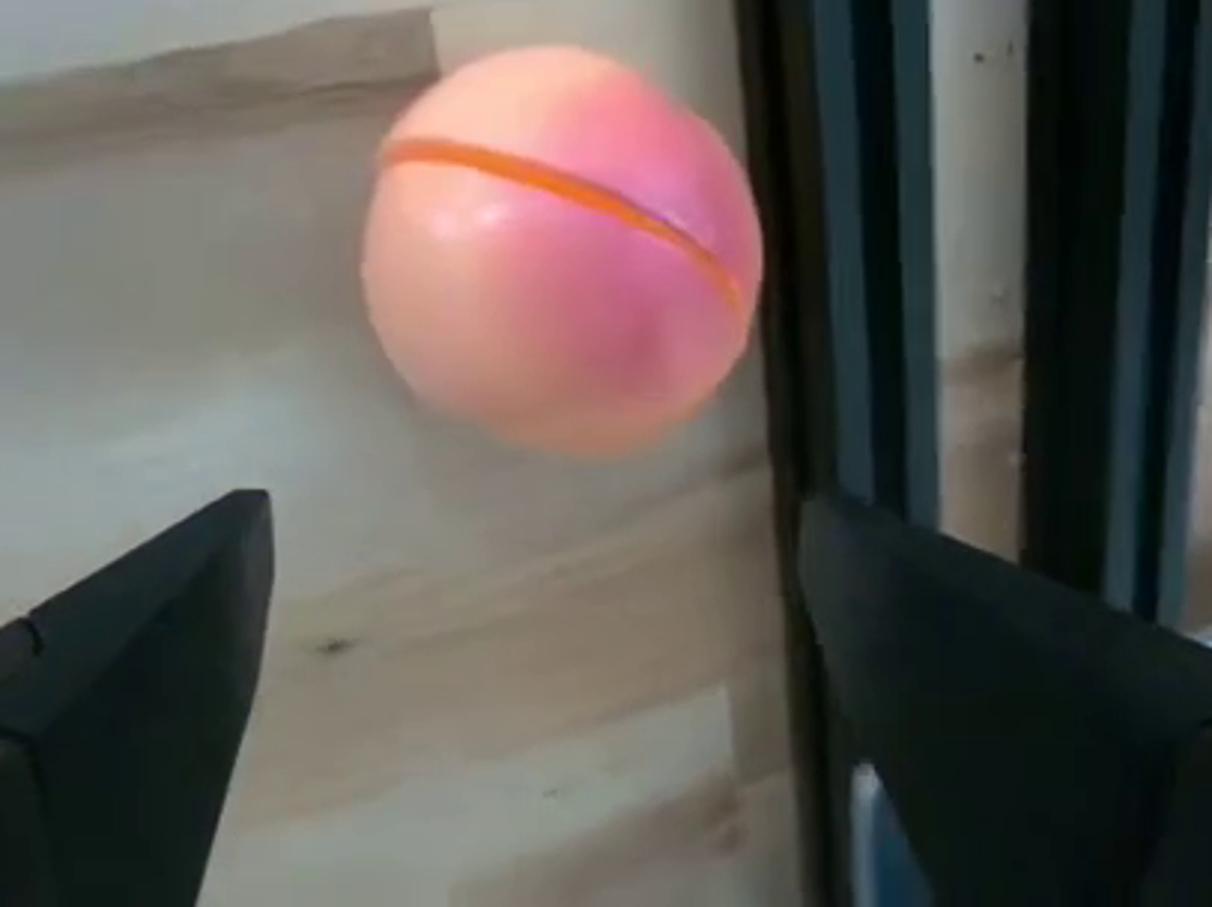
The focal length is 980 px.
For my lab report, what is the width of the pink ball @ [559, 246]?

5.1 cm wide.

